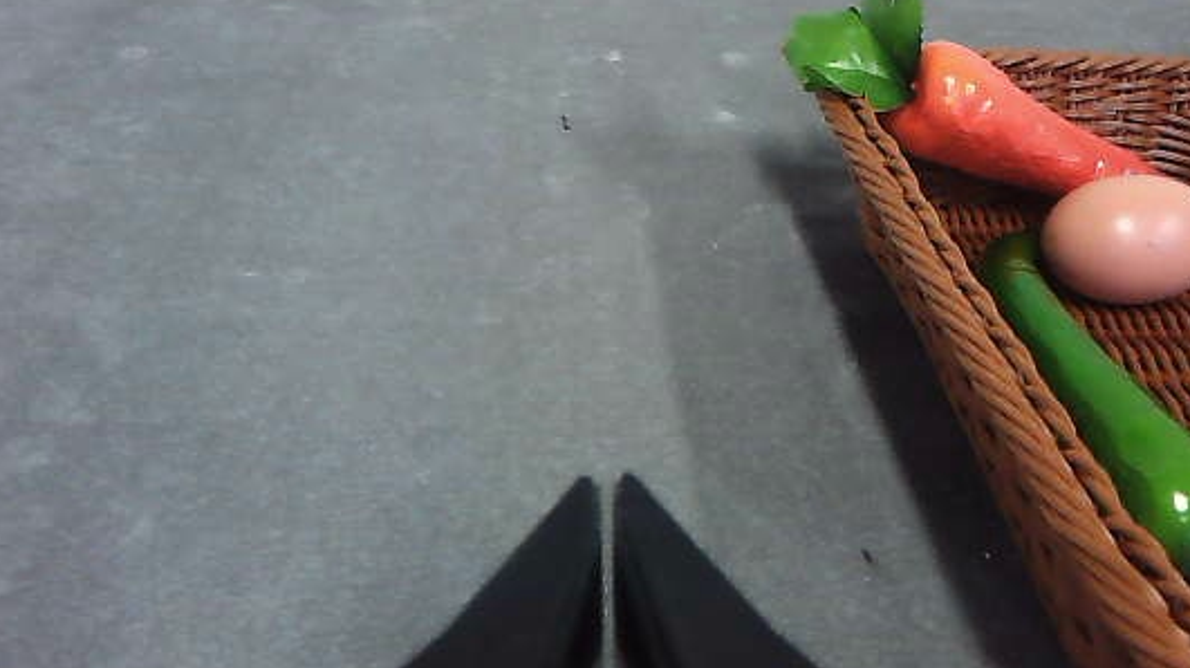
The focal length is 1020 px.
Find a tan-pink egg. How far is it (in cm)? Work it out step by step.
Location: (1135, 236)
Opposite edges: (1132, 173), (1132, 303)
Size in pixels = 303 − 173 = 130 px
Real size ≈ 4.5 cm
Distance from the camera = focal length × real size ÷ size in pixels = 1020 × 4.5 ÷ 130 = 35.3 cm
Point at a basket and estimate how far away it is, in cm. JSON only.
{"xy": [1040, 395], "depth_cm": 23.1}
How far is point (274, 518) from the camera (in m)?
0.270
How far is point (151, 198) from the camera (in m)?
0.399
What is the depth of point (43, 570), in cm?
25.2
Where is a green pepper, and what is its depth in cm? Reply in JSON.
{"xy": [1121, 427], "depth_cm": 25.8}
